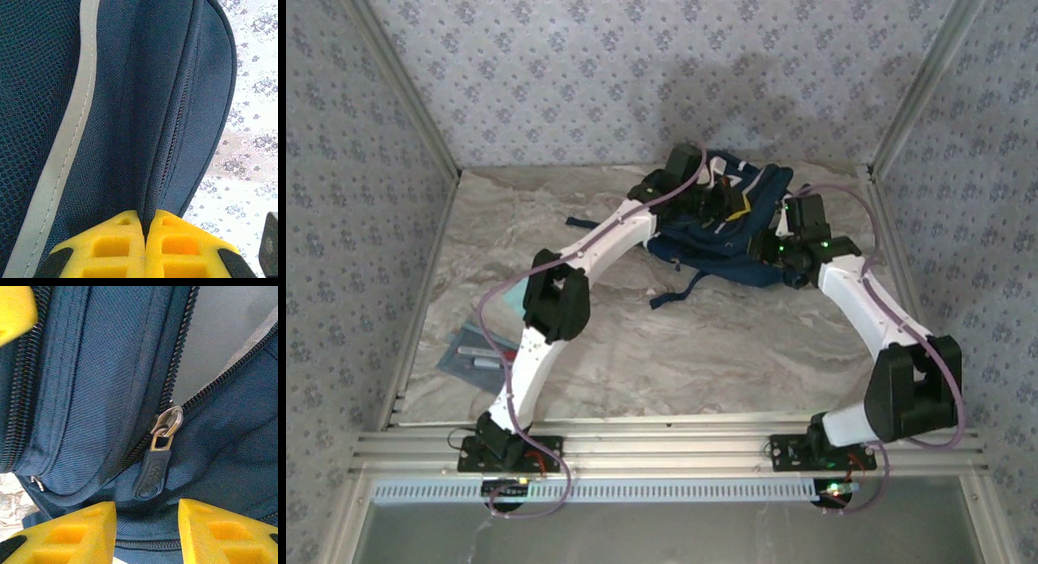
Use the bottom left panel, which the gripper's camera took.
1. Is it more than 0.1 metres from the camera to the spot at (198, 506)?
no
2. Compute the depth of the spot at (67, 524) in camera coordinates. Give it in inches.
About 2.8 inches.
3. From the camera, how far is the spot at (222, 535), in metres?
About 0.072 metres.
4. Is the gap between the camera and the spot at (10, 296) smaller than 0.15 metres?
yes
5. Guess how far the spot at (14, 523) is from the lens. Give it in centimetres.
Close to 31.4 centimetres.
